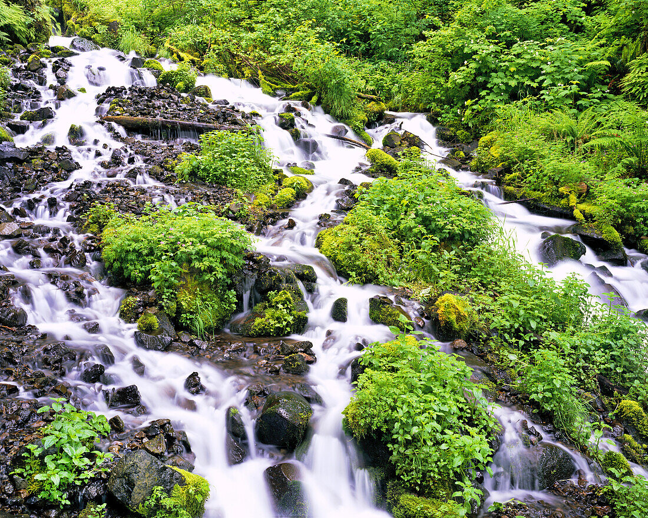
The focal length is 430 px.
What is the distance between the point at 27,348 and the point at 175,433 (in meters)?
2.19

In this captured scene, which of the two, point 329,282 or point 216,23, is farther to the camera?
point 216,23

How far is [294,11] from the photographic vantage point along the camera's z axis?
17219 millimetres

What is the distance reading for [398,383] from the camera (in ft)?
15.0

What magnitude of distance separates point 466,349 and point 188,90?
1223cm

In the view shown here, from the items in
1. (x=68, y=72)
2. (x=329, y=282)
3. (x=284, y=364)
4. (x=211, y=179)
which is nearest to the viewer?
(x=284, y=364)

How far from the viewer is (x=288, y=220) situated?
8922 millimetres

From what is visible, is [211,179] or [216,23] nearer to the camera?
[211,179]

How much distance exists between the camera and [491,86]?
43.6ft

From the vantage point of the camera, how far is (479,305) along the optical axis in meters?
6.78

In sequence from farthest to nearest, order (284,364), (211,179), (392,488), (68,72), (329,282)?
1. (68,72)
2. (211,179)
3. (329,282)
4. (284,364)
5. (392,488)

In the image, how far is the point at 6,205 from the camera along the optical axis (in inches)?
312

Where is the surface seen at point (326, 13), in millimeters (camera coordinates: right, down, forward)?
(108, -9968, 17609)

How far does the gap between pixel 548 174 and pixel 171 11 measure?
55.5 ft

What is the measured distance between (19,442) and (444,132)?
43.2ft

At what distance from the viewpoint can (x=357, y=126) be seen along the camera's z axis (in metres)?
13.9

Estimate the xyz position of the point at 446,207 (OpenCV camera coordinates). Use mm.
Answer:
(2291, -966, 8125)

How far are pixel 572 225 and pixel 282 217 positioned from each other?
6.26 metres

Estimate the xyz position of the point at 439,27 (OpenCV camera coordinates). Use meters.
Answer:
(4.43, -8.89, 16.66)

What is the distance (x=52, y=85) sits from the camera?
496 inches

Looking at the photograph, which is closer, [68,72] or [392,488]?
[392,488]

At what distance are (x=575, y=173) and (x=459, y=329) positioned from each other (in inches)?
229

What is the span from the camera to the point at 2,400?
4.35 m
